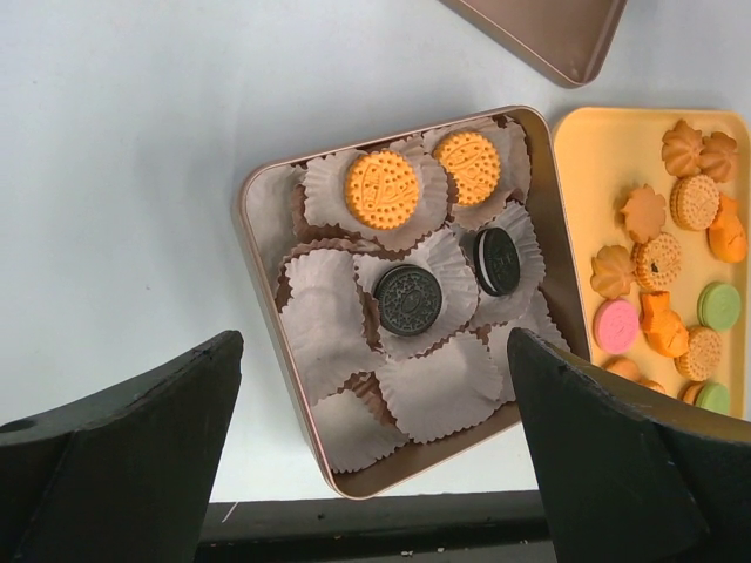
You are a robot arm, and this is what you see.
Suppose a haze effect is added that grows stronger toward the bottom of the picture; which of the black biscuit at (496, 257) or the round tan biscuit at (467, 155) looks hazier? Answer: The black biscuit.
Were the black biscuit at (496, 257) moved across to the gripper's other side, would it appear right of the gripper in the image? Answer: No.
